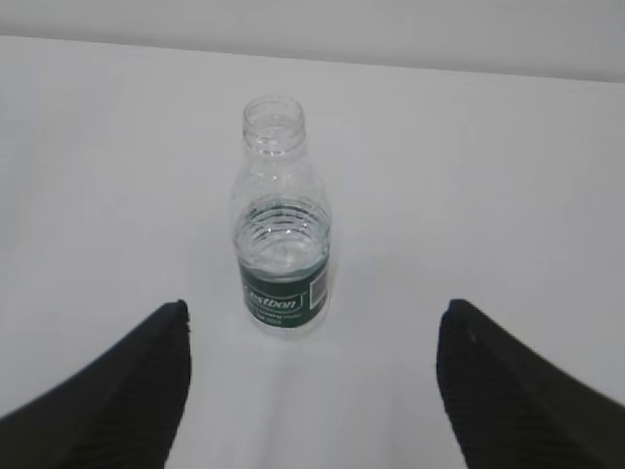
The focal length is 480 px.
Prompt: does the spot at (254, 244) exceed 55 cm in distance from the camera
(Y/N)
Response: N

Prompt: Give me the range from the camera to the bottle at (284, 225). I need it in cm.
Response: around 26.3 cm

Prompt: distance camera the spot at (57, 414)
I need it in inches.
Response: around 2.8 in

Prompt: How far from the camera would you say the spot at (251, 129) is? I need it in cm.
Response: around 23.1 cm

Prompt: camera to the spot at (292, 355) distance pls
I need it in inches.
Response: around 12.9 in

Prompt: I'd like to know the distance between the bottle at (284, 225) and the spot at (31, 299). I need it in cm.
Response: around 21.9 cm

